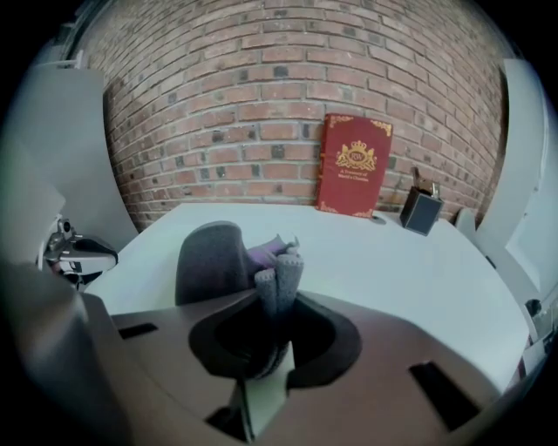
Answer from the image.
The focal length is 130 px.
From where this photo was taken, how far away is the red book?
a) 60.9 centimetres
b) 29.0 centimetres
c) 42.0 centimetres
b)

